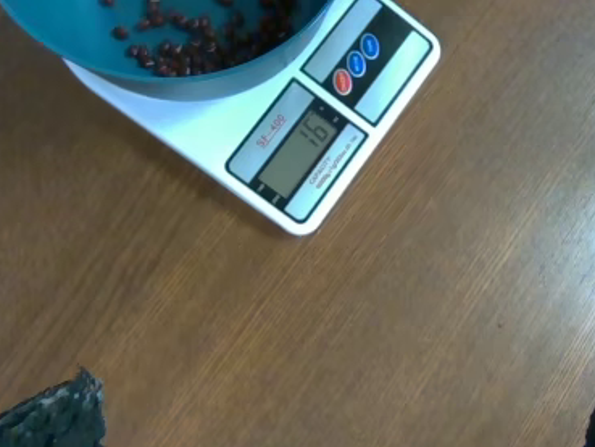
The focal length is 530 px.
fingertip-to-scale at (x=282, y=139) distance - 228 mm
